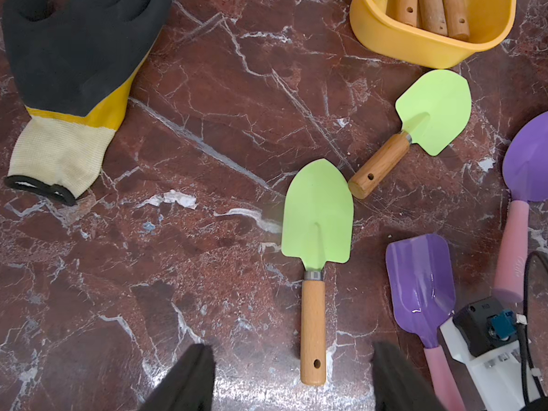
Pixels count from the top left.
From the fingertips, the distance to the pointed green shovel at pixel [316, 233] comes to 0.219 m.
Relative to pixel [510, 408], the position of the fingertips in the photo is higher.
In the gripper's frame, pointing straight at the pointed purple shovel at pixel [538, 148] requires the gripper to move down.
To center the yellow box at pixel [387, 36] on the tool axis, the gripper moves 0.096 m right and 0.070 m up.
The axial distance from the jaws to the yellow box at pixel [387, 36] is 0.275 m.
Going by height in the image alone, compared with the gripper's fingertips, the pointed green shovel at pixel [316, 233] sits higher.
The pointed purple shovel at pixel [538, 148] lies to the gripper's right.
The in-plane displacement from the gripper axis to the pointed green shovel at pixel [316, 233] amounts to 0.025 m right and 0.096 m down.
